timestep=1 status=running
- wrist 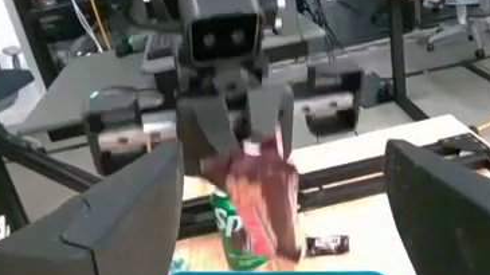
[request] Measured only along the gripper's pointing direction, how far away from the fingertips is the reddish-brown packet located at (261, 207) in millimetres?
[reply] 71 mm
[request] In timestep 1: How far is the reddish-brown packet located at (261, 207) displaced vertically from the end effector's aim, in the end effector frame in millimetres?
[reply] 67 mm down
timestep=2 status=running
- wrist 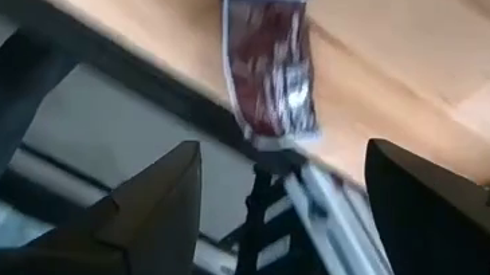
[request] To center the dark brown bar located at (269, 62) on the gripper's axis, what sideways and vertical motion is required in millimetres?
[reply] 5 mm to the left / 15 mm up
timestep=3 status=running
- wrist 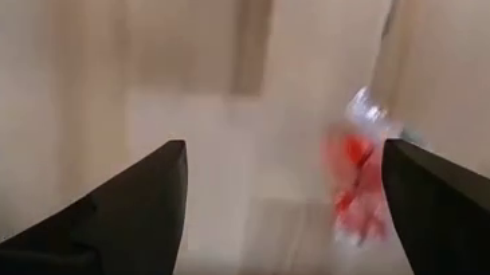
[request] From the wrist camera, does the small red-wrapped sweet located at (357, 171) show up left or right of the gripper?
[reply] Right
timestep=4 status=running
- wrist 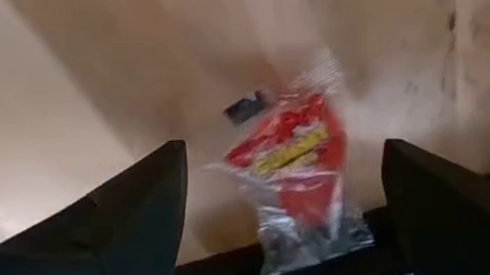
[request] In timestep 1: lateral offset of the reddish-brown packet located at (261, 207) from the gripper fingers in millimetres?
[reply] 6 mm to the left
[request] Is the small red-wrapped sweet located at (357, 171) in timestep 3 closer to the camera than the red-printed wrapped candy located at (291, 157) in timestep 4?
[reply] Nope
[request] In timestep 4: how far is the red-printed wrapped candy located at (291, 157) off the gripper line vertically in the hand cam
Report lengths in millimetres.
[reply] 6 mm down
